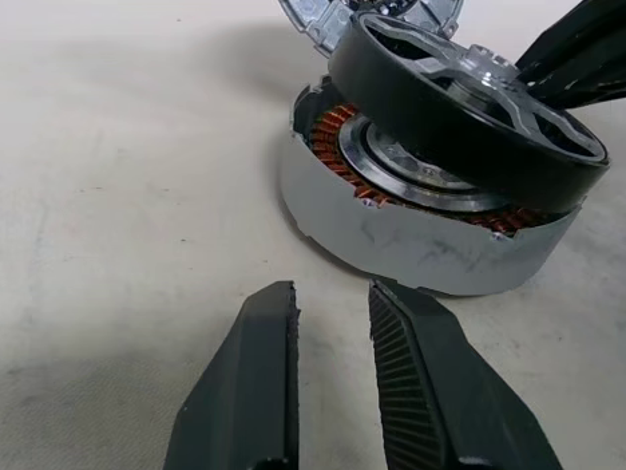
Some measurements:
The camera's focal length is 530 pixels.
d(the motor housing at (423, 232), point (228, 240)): 5.5 cm.
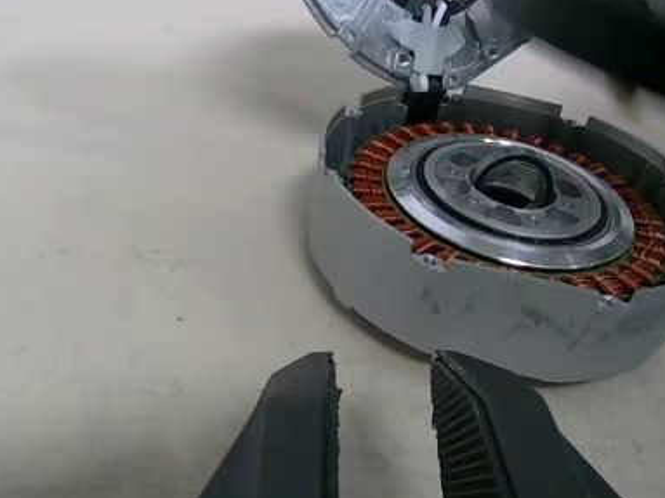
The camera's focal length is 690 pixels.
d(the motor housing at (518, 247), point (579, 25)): 4.3 cm.
